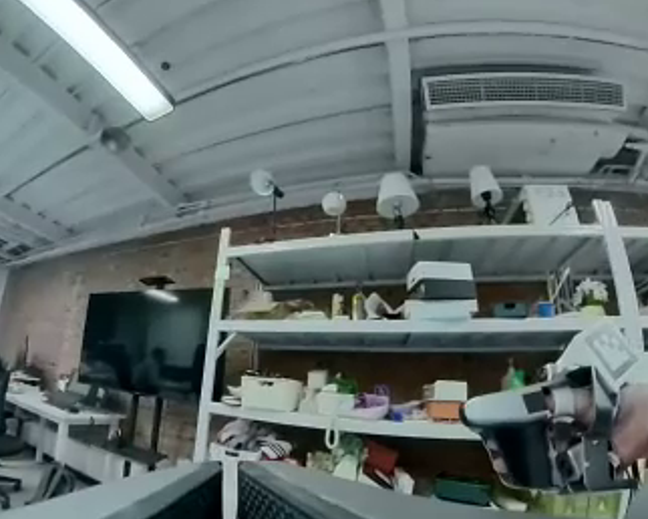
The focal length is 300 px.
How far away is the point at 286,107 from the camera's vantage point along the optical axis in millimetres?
2020

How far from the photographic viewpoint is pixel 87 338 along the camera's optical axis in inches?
67.76

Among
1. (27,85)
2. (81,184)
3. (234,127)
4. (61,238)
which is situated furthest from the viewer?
(61,238)

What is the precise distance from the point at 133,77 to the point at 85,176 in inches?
68.54

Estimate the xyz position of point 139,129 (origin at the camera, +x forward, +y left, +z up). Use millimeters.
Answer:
(1999, 1331, 1059)

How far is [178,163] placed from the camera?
2414mm

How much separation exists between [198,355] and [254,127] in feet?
5.43

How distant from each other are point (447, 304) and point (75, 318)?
11.198 ft

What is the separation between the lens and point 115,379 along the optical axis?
159.0cm

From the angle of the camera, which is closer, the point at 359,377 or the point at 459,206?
the point at 359,377

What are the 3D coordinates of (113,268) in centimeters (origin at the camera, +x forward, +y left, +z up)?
(266.5, 215.7, -3.0)

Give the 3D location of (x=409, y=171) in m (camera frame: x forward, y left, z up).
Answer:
(2.338, -0.644, 0.652)

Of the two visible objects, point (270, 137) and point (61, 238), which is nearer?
point (270, 137)

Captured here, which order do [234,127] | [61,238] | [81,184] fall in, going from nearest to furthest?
[234,127] → [81,184] → [61,238]

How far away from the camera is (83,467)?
1753 millimetres

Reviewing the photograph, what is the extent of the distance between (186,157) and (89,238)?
1637 millimetres

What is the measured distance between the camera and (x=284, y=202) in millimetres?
2466

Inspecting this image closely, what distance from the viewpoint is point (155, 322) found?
171.2 centimetres

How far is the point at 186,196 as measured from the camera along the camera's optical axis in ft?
9.36

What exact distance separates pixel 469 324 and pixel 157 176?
2592mm

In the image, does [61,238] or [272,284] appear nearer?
[272,284]

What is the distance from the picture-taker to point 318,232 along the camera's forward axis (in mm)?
2364

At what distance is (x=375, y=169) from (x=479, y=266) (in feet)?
4.14
